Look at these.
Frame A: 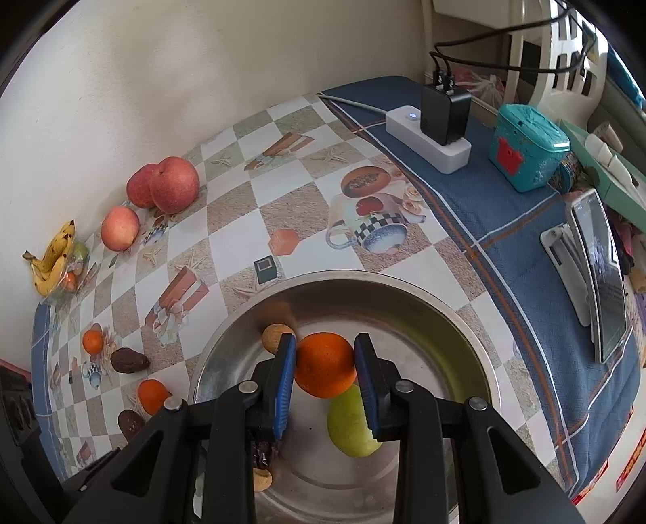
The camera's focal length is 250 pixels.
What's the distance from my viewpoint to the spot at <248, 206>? That's 26.2 centimeters.
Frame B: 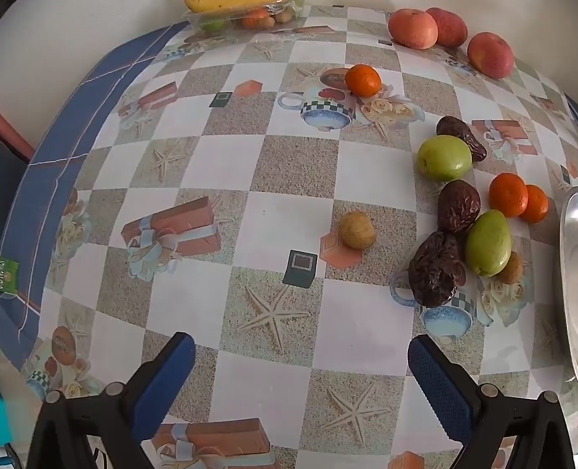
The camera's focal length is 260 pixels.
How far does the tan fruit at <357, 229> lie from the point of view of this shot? Estimated at 16.1 centimeters.
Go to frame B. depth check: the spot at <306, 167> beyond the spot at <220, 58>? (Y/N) N
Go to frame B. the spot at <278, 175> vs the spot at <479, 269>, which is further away That's the spot at <278, 175>.
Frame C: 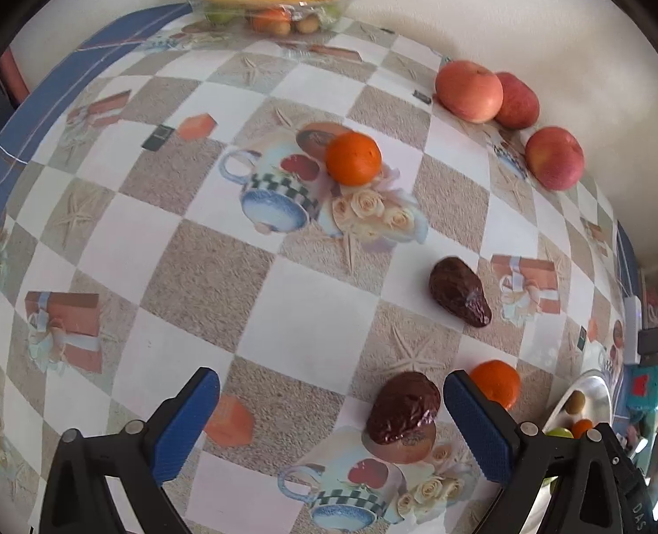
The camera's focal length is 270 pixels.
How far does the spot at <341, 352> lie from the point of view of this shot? 14.7 centimeters.
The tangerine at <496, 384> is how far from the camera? Its depth is about 12.8 centimeters.
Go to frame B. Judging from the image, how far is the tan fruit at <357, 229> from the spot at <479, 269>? I get 9.9 centimeters.
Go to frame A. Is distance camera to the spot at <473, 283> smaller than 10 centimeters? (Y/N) N
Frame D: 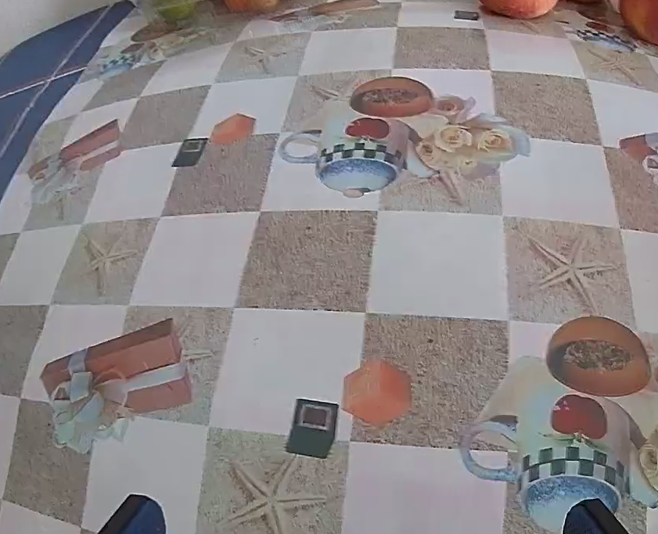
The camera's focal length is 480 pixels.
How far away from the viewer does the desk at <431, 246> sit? The depth is 23.9 centimeters.
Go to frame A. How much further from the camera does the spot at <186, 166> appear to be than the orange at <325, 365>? I'd say 15.8 centimeters.
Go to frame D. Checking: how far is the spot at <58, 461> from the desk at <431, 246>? It's about 22.8 centimeters.
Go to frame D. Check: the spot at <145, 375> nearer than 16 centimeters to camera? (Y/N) N
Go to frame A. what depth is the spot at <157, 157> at Somewhere near 35.7 centimeters.
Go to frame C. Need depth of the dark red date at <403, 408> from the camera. The dark red date at <403, 408> sits about 11.9 centimeters away.
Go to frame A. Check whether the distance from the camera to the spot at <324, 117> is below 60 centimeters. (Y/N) Y
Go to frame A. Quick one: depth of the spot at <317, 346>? Roughly 12.0 centimeters from the viewpoint.
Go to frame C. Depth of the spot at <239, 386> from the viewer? 13.1 centimeters, roughly.
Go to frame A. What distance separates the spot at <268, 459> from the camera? Approximately 15.6 centimeters.
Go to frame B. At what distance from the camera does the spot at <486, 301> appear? I'd estimate 15.3 centimeters.
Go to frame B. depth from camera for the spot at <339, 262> About 17.5 centimeters from the camera.
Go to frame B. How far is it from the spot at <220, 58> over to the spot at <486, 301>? About 40.4 centimeters, straight-line.
